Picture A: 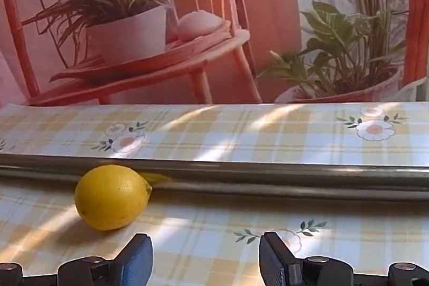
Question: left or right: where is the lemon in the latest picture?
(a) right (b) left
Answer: (b)

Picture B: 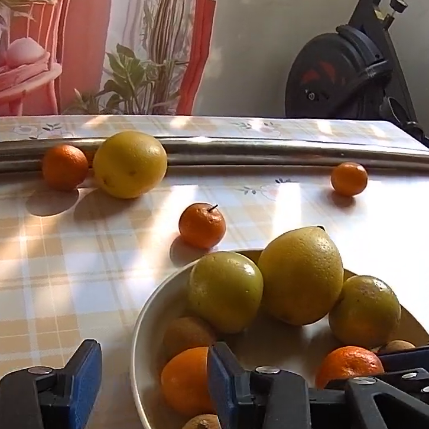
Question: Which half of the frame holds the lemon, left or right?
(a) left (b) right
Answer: (a)

